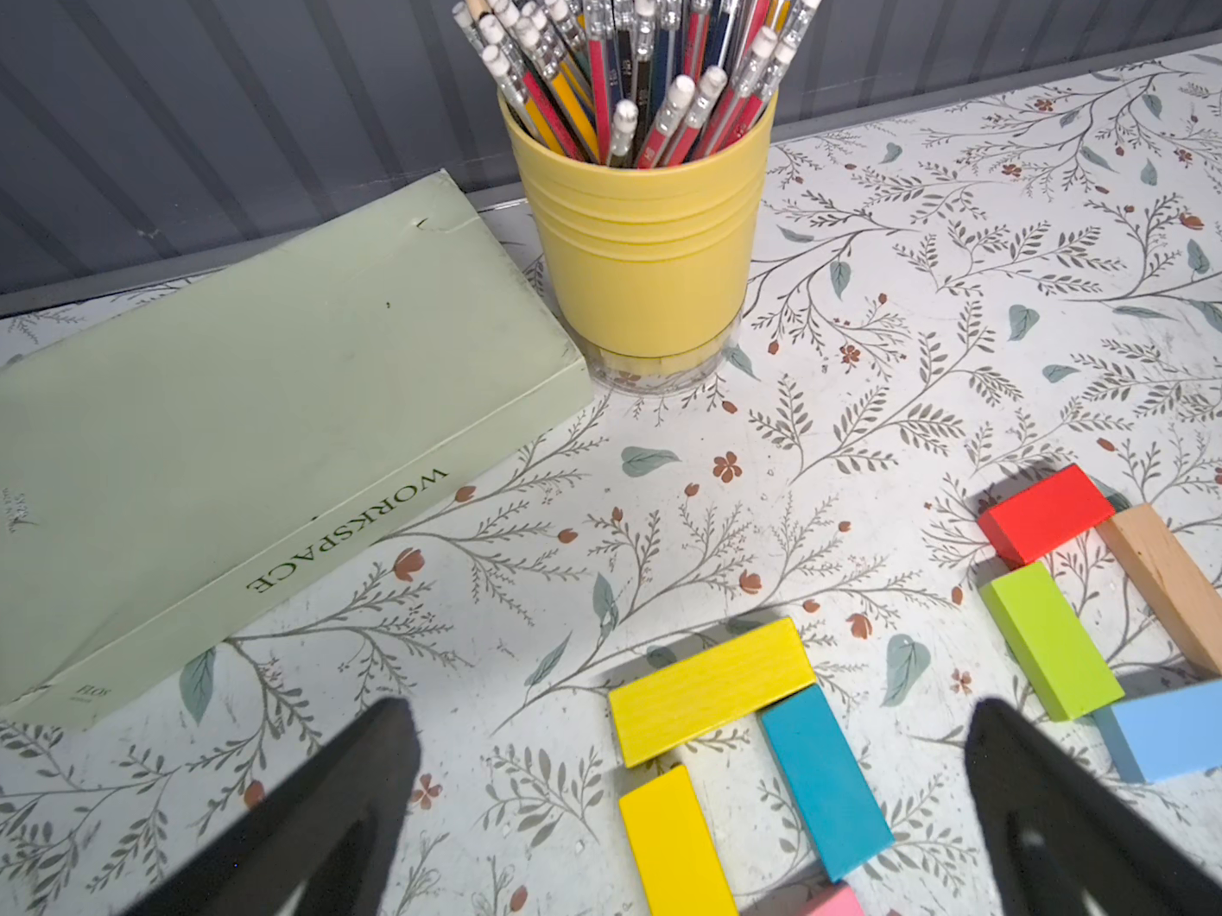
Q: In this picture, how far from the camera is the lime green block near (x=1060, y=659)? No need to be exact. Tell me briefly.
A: The estimated depth of the lime green block near (x=1060, y=659) from the camera is 10 in.
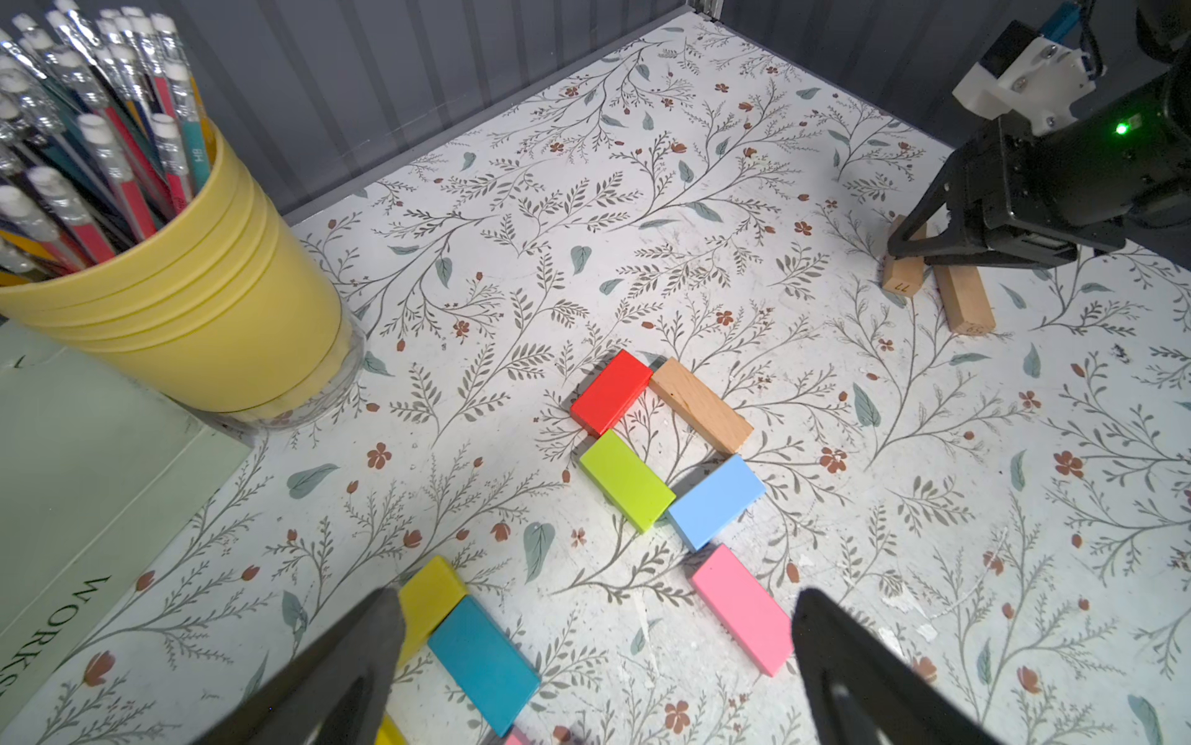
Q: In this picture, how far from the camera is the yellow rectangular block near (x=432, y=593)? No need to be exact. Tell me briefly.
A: The estimated depth of the yellow rectangular block near (x=432, y=593) from the camera is 9 in.
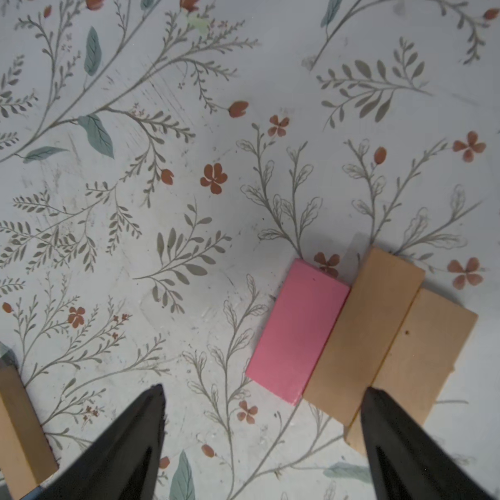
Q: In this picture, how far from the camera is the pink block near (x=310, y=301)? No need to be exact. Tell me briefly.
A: The estimated depth of the pink block near (x=310, y=301) from the camera is 5 in.
